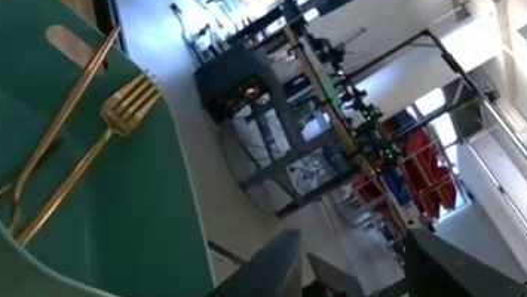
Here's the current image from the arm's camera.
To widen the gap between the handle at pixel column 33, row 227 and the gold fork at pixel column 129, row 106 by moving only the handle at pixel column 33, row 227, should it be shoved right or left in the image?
left

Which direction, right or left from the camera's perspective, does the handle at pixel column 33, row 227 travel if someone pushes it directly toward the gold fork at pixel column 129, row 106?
right

